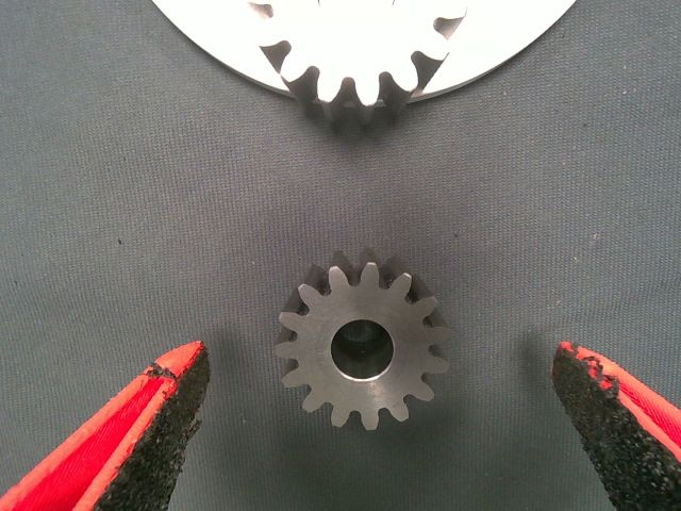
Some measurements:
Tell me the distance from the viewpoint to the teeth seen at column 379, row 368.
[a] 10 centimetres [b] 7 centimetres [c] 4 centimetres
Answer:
a
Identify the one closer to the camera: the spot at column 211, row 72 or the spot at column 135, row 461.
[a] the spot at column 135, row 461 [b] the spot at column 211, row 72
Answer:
a
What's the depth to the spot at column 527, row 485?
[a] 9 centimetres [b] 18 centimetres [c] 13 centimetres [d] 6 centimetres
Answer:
c
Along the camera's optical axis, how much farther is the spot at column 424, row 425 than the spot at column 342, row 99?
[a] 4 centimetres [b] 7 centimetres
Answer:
a
